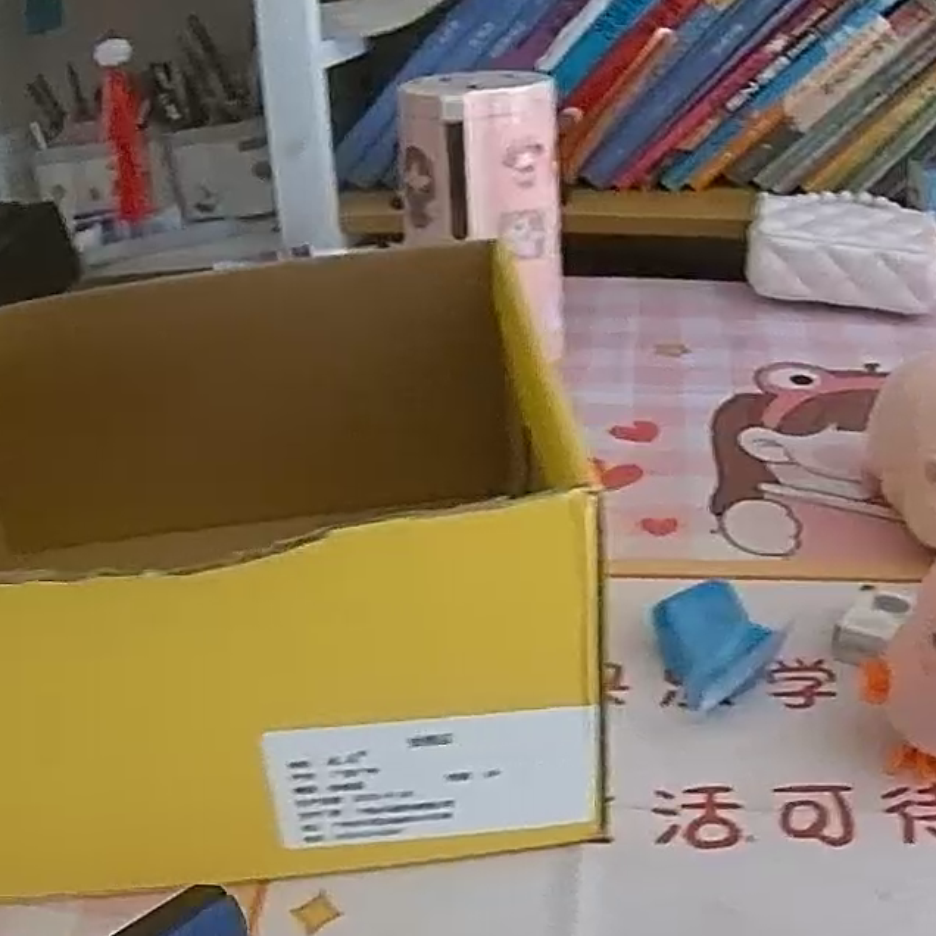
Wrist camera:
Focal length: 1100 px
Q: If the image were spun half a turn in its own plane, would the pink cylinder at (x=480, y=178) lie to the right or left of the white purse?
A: right
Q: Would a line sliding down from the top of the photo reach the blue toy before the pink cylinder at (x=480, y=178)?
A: no
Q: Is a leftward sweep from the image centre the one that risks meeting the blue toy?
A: no
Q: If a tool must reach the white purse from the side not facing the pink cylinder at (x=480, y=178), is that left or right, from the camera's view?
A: right
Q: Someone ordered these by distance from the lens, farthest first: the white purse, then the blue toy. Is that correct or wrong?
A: correct
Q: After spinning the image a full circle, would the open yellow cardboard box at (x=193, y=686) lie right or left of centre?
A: left
